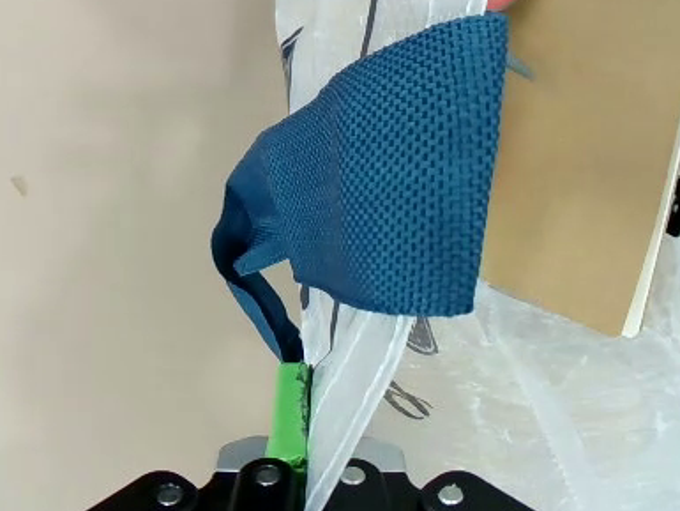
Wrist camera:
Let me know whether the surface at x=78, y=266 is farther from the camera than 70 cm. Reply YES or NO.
NO
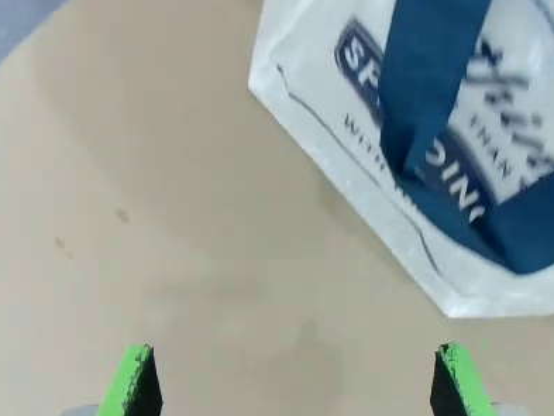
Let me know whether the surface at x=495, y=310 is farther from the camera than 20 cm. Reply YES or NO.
YES
